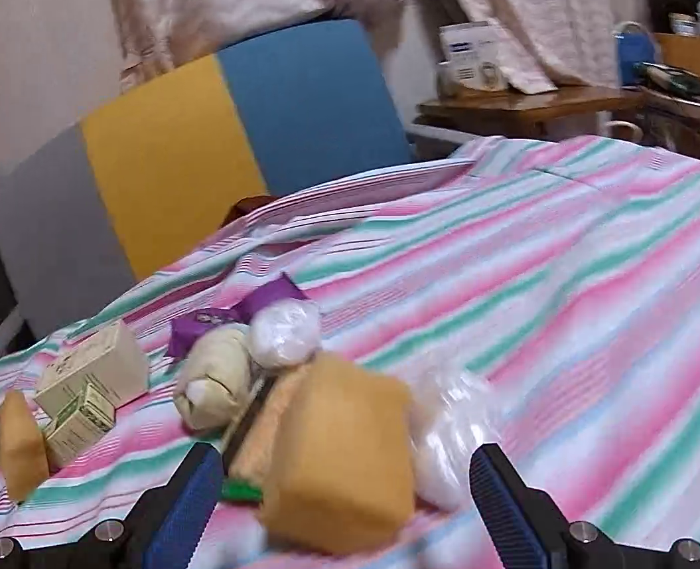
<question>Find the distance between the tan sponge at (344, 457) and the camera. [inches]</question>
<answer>5.7</answer>
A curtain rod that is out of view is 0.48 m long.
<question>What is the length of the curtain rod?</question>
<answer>The curtain rod is 0.48 m long.</answer>
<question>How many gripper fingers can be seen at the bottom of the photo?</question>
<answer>Two gripper fingers can be seen.</answer>
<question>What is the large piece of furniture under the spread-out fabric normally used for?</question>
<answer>Sleeping or resting</answer>
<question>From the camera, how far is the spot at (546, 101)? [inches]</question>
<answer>34.5</answer>
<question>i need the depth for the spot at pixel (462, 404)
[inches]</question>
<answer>6.8</answer>
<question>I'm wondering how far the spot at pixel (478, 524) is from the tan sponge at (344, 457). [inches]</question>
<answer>2.8</answer>
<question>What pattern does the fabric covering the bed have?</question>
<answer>It has a pattern of multicoloured stripes.</answer>
